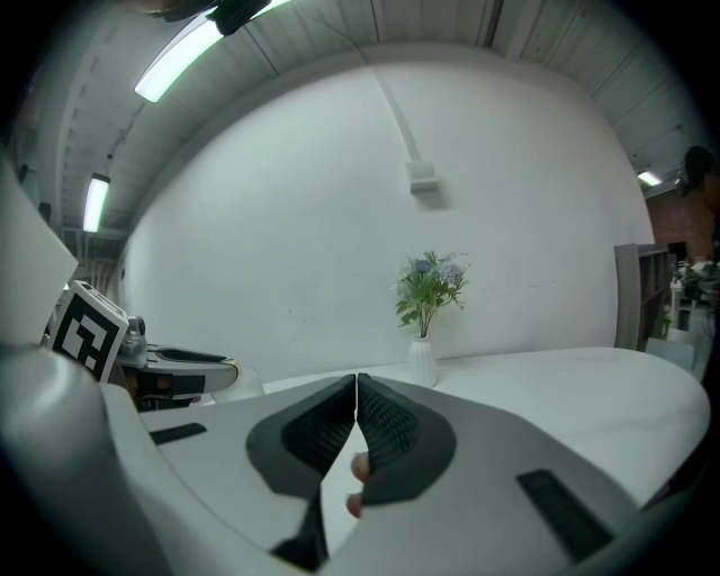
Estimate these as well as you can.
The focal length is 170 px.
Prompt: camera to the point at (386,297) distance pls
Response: 50 cm.

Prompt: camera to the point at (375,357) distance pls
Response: 51 cm.

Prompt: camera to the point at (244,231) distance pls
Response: 61 cm.

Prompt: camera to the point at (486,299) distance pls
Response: 44 cm.

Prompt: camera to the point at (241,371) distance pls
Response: 17 cm.

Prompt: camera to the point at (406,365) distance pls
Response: 48 cm.

